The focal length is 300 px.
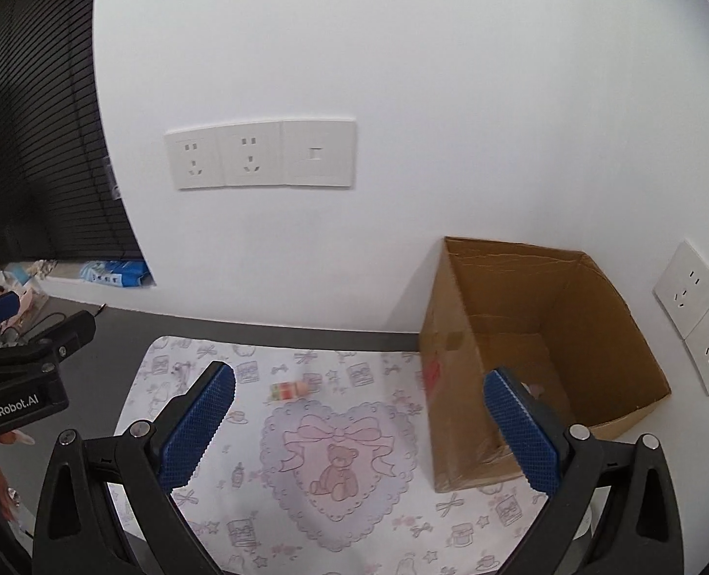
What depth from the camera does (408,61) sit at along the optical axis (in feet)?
0.821

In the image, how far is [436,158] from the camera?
0.329 meters

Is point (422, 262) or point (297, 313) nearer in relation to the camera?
point (422, 262)

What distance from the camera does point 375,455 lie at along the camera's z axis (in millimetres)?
383

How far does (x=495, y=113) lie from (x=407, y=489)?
0.496 metres

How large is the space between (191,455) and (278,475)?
0.358m

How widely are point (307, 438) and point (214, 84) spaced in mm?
488

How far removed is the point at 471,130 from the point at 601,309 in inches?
13.16

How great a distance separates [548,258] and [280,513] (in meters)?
0.548

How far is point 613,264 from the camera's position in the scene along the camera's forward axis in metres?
0.332

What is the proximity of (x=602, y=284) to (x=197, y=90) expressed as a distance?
626 mm

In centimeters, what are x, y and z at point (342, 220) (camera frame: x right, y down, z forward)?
(-1.6, -9.0, 39.6)

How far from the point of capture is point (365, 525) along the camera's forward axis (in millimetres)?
304

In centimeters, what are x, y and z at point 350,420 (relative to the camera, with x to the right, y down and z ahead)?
(-0.7, 20.1, 42.4)

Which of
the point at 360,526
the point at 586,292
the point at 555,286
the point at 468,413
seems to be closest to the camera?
the point at 468,413

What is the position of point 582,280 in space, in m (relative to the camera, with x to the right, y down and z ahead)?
(0.382, -0.009, 0.398)

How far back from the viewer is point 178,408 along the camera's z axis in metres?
0.074

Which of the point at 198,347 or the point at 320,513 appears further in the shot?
the point at 198,347

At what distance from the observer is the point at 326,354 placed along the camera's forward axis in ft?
1.682

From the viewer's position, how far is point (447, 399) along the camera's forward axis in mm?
340

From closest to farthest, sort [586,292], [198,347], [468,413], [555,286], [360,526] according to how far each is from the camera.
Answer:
1. [468,413]
2. [360,526]
3. [586,292]
4. [555,286]
5. [198,347]

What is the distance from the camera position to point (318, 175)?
1.144 ft

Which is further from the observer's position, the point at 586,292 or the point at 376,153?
the point at 586,292
